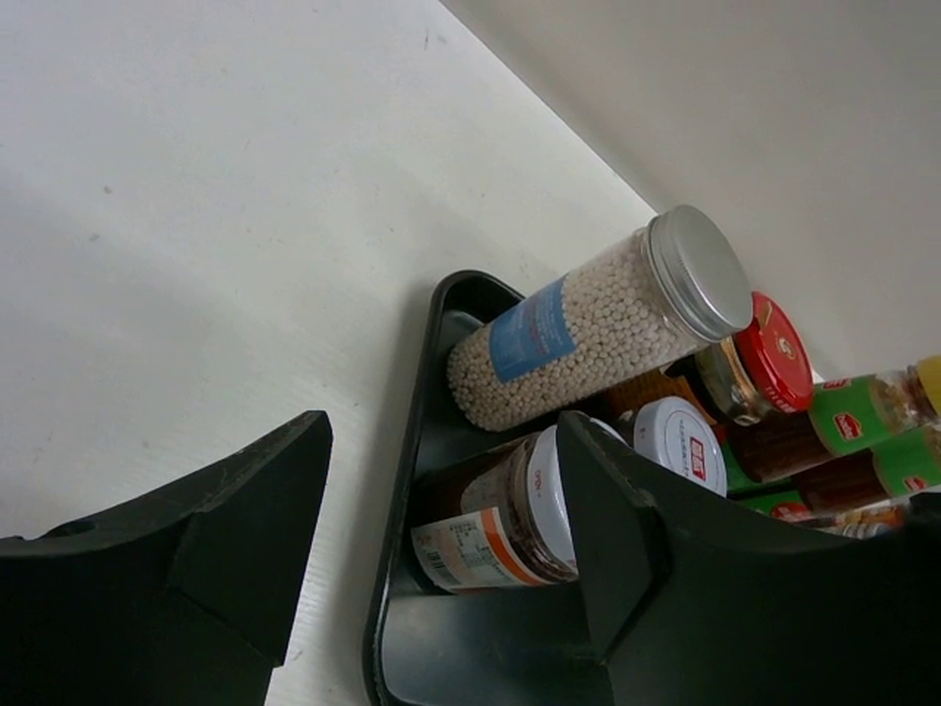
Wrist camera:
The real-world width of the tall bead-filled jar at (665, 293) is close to 0.054 meters.
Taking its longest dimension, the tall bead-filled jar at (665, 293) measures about 0.152 meters.
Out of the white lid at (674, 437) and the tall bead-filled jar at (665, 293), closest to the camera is the tall bead-filled jar.
